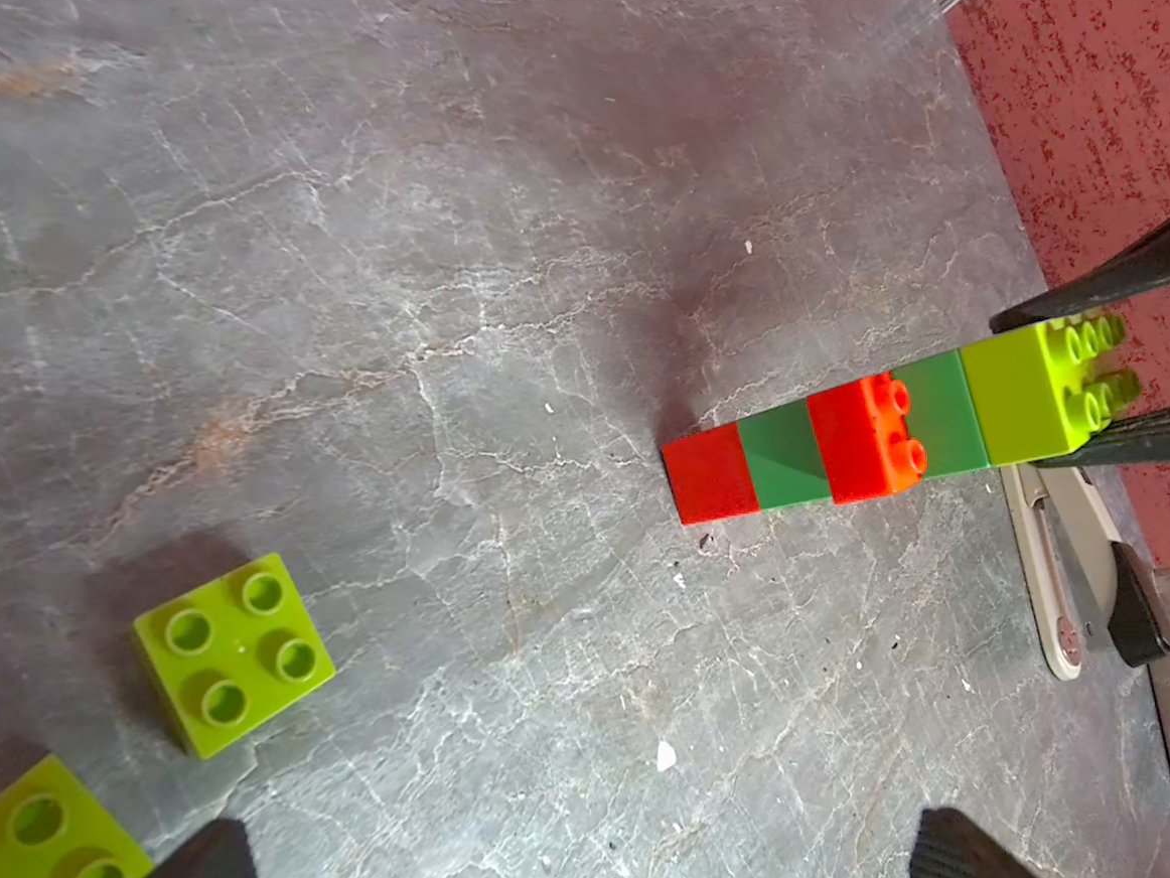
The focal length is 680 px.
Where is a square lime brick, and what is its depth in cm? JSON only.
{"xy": [239, 659], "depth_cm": 15.1}
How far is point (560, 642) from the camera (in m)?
0.223
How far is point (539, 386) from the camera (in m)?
0.248
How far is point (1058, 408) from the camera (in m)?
0.170
